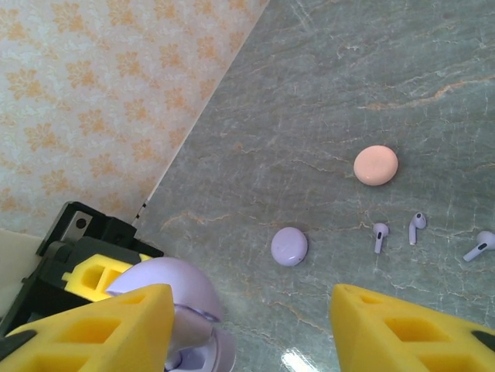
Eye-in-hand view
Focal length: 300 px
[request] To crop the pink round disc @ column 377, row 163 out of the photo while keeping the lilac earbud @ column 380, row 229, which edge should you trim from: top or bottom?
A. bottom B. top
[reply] B
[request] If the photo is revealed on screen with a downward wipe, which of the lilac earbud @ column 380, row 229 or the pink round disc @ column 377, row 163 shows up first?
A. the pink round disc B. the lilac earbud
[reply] A
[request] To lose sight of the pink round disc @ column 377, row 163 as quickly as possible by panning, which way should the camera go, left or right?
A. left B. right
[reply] A
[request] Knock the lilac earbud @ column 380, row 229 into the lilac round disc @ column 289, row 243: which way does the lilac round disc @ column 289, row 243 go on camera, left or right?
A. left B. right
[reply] A
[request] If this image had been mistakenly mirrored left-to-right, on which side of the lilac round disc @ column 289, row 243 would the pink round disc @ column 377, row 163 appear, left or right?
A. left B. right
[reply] A
